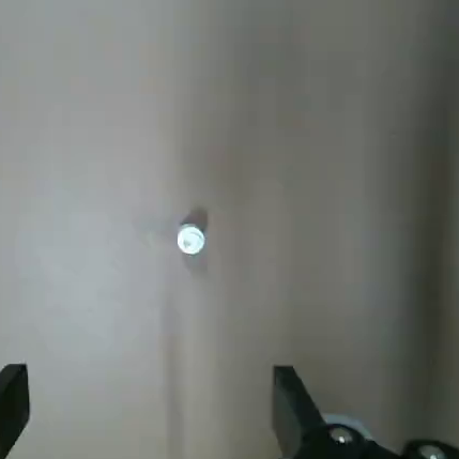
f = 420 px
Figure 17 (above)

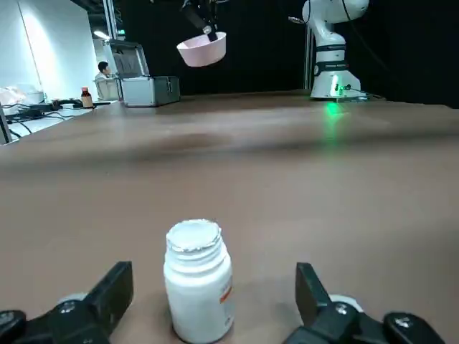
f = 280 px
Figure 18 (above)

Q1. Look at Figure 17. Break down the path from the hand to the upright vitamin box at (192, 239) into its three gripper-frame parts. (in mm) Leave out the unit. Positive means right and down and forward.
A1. (23, -3, 355)

